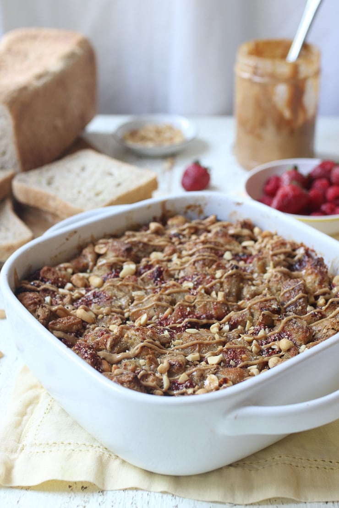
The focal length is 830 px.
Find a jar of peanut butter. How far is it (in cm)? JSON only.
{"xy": [275, 101], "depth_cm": 85.4}
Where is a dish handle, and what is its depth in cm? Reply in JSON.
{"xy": [84, 217], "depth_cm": 68.5}
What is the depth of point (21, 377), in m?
0.635
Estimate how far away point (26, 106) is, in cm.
87.1
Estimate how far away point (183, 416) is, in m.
0.512
